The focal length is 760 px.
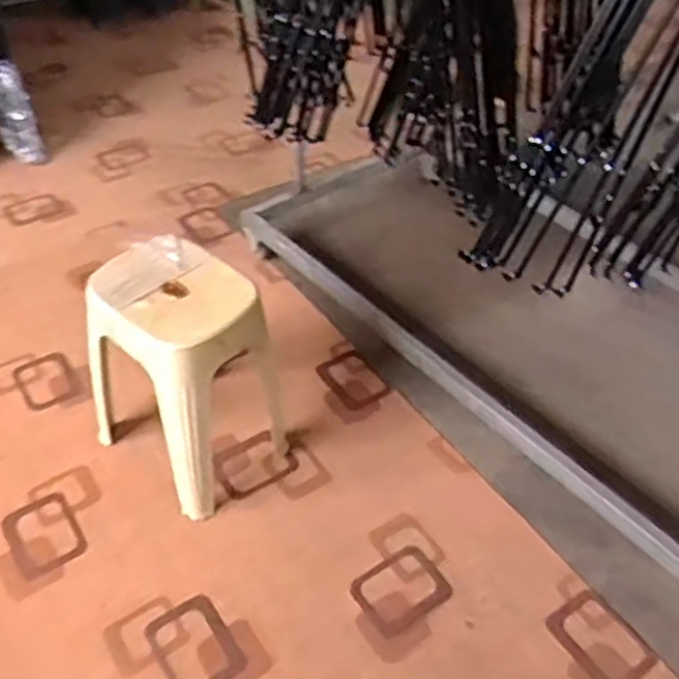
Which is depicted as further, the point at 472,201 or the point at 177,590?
the point at 472,201

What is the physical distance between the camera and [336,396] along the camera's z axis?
198.8 cm

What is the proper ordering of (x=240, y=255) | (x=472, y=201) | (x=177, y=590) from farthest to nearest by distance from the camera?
1. (x=240, y=255)
2. (x=472, y=201)
3. (x=177, y=590)

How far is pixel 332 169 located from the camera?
8.868 ft

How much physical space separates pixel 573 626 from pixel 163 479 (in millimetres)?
924

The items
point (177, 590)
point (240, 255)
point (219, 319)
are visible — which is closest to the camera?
point (219, 319)

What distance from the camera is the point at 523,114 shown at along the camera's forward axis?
2.058 m

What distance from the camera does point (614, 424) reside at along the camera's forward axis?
1992 millimetres

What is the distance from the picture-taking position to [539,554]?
1.629m

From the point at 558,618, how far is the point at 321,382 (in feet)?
2.623

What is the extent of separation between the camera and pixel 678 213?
1575 millimetres

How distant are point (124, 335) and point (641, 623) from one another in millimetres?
1150

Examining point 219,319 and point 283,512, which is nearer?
point 219,319

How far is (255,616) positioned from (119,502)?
0.412 m

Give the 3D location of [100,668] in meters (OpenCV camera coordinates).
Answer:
(-0.440, 0.603, 1.388)

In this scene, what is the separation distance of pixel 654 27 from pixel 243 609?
4.183 feet

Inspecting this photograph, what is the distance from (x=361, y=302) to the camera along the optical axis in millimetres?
2062

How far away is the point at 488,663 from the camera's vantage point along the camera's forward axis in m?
1.475

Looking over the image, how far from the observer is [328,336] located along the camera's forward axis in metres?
2.183

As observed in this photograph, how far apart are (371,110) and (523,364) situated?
30.97 inches

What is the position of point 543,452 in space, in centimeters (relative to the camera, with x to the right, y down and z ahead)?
(43.7, 24.4, 167.4)

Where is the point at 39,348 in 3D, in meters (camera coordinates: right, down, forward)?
(-0.829, 0.025, 2.060)

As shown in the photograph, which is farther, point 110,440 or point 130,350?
point 110,440
